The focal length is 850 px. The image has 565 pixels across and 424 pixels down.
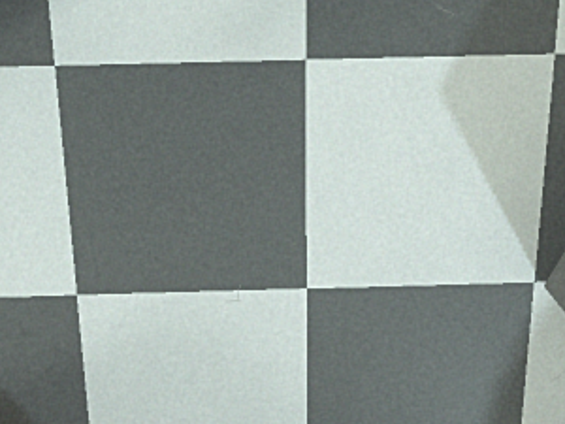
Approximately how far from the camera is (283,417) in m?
0.194

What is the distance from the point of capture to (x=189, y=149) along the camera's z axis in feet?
0.565

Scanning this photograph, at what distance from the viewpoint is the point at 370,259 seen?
18.2 cm

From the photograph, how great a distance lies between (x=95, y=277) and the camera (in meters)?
0.181

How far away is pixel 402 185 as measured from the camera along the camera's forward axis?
0.177 metres

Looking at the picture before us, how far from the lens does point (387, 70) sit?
6.64 inches

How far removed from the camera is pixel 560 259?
0.602ft

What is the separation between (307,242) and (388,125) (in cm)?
3.0

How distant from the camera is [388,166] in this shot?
17.5 cm

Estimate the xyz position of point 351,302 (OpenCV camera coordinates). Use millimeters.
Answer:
(15, 20, 185)

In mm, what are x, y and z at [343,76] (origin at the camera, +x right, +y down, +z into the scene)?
(12, -27, 169)

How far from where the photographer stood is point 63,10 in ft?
0.530

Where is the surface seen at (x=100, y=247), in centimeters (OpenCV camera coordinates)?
(-3.8, 0.8, 17.8)
